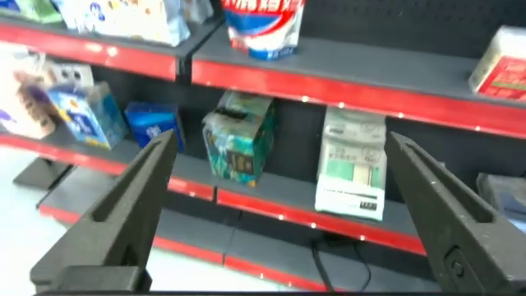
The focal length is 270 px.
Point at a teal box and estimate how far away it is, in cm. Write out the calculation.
Location: (86, 107)
Opposite edges: (76, 86), (107, 148)
Size in the image = sqrt((107 - 76)**2 + (148 - 86)**2) = 69 px
Physical size ~ 19.7 cm
Distance = focal length * physical size / size in the image = 270 * 19.7 / 69 = 77.1 cm
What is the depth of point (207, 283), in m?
1.034
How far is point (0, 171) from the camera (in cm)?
140.8
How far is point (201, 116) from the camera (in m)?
0.841
